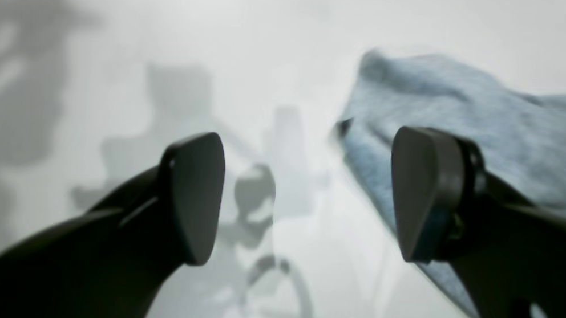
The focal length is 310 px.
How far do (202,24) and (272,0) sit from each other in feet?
0.21

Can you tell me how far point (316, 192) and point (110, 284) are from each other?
202mm

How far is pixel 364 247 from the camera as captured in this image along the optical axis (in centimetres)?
25.4

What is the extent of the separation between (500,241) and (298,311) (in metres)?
0.21

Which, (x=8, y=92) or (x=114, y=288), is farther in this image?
(x=8, y=92)

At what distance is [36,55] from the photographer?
0.842 feet

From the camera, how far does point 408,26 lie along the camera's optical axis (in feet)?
0.93

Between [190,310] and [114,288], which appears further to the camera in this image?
[190,310]

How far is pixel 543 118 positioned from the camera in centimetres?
27.1

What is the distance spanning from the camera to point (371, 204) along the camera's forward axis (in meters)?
0.26

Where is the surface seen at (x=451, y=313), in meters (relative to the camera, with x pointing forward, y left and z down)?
(0.256, -0.151, 0.139)

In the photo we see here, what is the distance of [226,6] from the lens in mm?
273

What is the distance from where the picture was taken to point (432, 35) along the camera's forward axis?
286mm

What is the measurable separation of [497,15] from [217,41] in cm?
26.8

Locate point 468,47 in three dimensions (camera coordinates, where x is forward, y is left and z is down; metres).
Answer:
(0.287, -0.178, -0.108)

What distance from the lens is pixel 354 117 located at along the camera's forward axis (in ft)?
0.88

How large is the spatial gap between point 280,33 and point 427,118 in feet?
0.49

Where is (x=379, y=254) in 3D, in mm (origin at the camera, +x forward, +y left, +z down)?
(254, -82, 82)

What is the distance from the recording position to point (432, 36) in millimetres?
286

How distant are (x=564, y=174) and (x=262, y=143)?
280 millimetres
